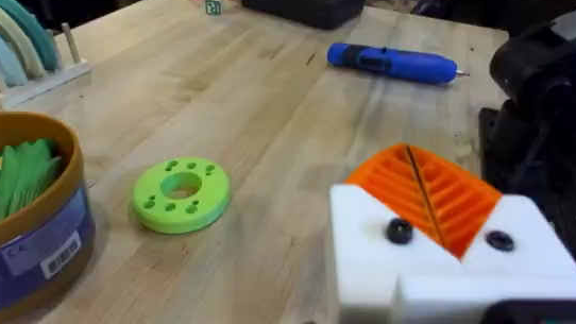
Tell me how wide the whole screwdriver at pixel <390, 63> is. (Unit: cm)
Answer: 4.5
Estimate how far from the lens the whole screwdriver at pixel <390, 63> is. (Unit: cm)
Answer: 60.6
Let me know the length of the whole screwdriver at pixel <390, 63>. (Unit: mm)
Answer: 204
